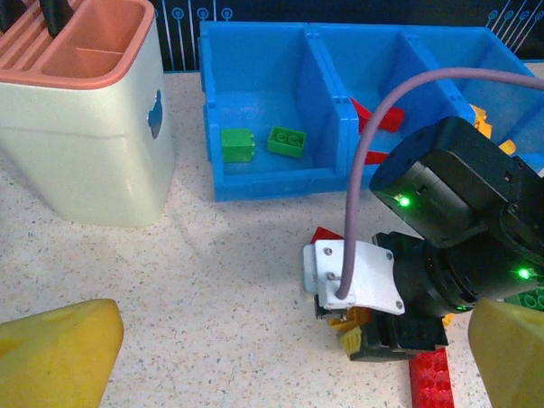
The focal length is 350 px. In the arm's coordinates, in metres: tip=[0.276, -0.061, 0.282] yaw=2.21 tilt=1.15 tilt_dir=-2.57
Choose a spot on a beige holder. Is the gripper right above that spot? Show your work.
Beige holder: at (81, 155)
Spot straight below the gripper: below the image
Gap right in the image: about -0.161 m
Gap up in the image: about 0.174 m
Image right, in the arm's axes = (cos(yaw), sin(yaw)) = (cos(2.21), sin(2.21)) = (-0.597, 0.803)
Image up, in the arm's axes = (-sin(yaw), cos(yaw)) = (-0.803, -0.597)
Move = gap right * image right + gap up * image up = -0.161 * (-0.597, 0.803) + 0.174 * (-0.803, -0.597) = (-0.044, -0.233) m
Target = tip + move = (0.276, -0.061) + (-0.044, -0.233) = (0.232, -0.294) m
Length of the move = sqrt((-0.044)^2 + (-0.233)^2) = 0.237 m
Lined up (within 0.02 m)? 0.237 >= 0.02, so no
